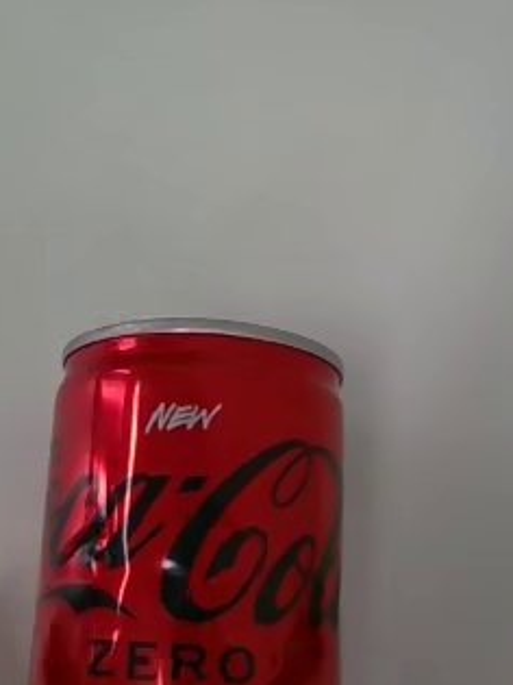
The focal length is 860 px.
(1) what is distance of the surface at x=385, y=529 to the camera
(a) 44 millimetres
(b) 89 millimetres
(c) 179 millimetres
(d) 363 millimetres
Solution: (c)
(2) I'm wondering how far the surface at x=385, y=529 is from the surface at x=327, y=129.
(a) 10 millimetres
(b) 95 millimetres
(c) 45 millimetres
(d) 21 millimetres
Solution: (b)
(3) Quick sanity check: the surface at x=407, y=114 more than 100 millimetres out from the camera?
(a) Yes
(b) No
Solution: (a)
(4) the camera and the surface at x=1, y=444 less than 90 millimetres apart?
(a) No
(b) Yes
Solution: (a)
